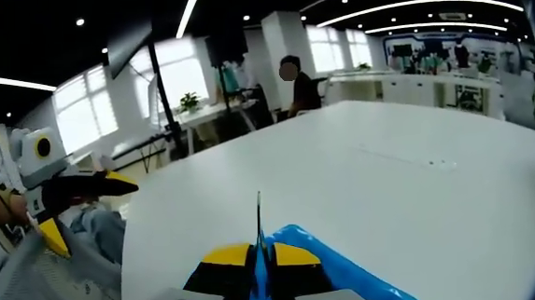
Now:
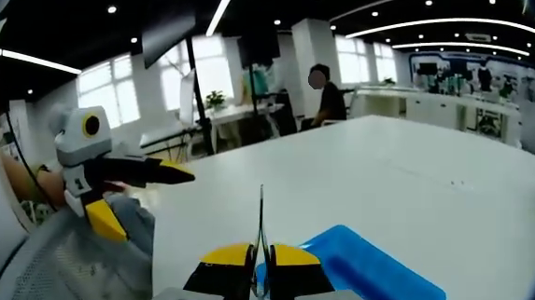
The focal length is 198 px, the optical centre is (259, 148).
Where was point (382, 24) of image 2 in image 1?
[353, 11]
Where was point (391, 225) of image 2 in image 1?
[362, 218]
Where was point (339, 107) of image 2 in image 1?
[313, 97]
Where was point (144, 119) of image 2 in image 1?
[121, 129]
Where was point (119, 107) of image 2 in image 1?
[97, 120]
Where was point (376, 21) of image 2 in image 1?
[347, 8]
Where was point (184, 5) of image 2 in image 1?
[140, 13]
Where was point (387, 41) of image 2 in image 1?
[360, 27]
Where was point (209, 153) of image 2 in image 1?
[182, 156]
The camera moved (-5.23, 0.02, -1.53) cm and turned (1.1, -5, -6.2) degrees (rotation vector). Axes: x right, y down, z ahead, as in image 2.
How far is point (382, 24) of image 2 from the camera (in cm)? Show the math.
Match in image 1: (353, 11)
Lens distortion: too large to triangulate
Estimated depth ~ 344.4 cm
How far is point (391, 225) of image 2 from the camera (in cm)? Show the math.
Match in image 1: (362, 218)
Lens distortion: too large to triangulate
Estimated depth ~ 24.7 cm
